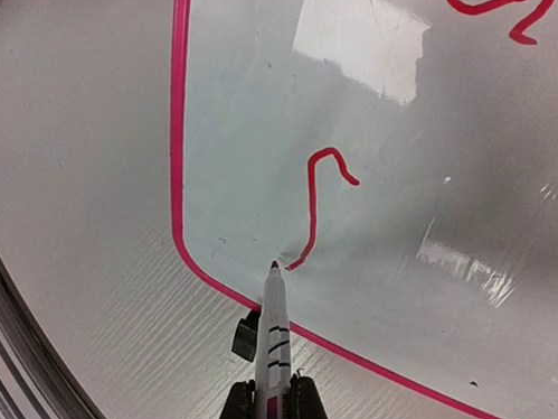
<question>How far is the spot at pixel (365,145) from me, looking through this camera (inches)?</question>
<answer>approximately 4.5 inches</answer>
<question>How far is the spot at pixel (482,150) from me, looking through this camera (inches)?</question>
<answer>approximately 3.8 inches</answer>
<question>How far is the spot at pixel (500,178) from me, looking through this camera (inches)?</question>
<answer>approximately 3.9 inches</answer>
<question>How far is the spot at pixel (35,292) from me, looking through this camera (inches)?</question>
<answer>approximately 10.2 inches</answer>
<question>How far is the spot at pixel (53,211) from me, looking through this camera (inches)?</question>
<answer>approximately 10.3 inches</answer>
